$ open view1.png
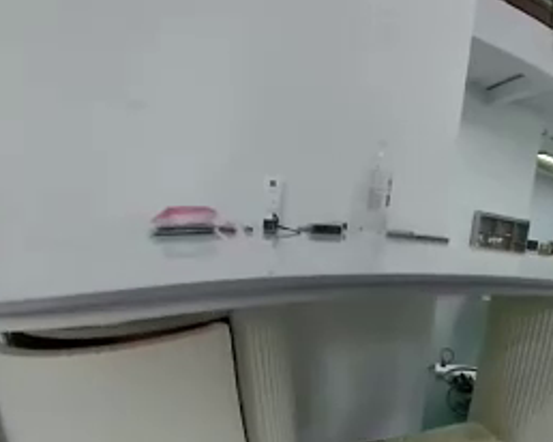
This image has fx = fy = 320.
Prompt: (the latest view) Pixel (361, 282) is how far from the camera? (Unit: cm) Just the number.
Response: 26.3

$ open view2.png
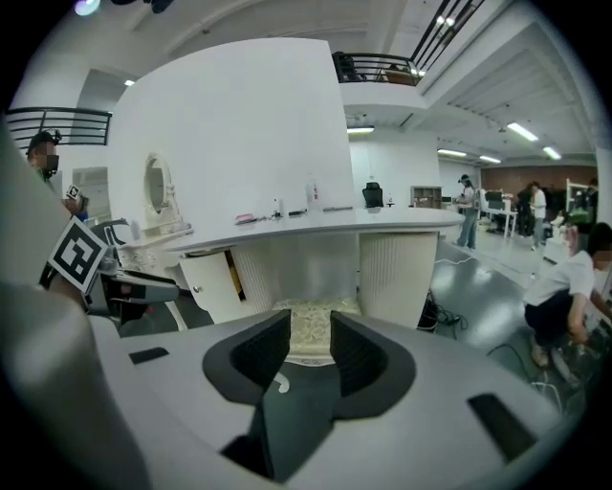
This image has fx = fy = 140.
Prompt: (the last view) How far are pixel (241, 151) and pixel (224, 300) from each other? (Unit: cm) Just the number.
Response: 84.6

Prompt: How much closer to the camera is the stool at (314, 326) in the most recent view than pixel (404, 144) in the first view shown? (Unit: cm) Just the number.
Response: 35.0

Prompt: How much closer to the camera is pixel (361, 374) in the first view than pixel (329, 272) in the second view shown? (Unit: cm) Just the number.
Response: 12.3

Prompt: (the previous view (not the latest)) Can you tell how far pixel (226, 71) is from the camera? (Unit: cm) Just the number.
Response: 75.6

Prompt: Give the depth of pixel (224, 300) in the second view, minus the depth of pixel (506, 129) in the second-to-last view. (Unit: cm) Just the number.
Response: -311.2

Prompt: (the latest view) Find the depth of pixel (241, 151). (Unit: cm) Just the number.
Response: 77.6

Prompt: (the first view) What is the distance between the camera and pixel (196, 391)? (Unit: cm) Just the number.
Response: 27.7

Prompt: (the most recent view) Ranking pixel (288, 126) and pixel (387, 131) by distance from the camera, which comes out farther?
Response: pixel (387, 131)

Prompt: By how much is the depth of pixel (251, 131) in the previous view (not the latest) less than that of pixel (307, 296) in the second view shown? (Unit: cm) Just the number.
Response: 23.0

